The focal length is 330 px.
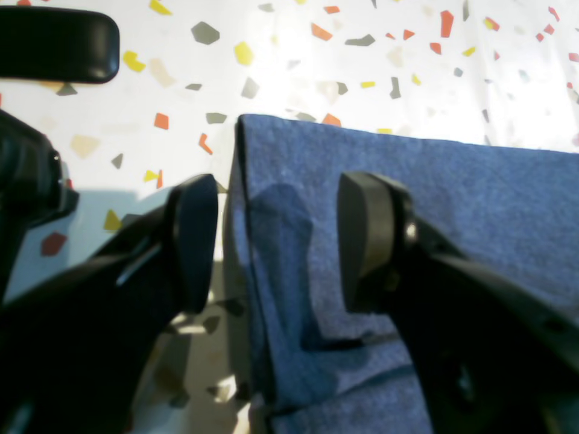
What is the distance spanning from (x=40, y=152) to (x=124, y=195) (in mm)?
39

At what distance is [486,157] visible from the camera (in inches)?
7.57

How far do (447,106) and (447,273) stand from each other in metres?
0.16

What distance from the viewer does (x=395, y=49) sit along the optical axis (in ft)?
0.65

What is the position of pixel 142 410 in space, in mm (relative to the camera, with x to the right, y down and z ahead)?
(-62, 81, 135)

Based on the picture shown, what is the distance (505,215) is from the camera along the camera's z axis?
0.614 ft

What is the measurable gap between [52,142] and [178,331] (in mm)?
105

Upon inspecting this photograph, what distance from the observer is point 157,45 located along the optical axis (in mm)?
170

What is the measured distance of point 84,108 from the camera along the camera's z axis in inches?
6.17

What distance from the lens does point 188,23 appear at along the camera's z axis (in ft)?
0.58

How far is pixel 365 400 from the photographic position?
138 millimetres

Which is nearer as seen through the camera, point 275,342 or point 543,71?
point 275,342

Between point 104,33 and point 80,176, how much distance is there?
0.07 metres

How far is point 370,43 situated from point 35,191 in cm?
18.4

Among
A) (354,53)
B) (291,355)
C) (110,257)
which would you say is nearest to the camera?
(110,257)

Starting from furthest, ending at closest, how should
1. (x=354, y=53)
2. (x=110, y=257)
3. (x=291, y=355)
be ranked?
(x=354, y=53), (x=291, y=355), (x=110, y=257)

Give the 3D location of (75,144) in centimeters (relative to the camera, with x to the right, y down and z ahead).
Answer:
(-10.0, -3.4, 15.2)

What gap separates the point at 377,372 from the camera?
0.466ft

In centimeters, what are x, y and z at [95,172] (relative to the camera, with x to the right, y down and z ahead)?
(-9.0, -2.1, 15.1)

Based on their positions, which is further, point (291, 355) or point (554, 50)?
point (554, 50)

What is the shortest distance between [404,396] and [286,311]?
0.06m

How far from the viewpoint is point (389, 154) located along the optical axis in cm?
18.1
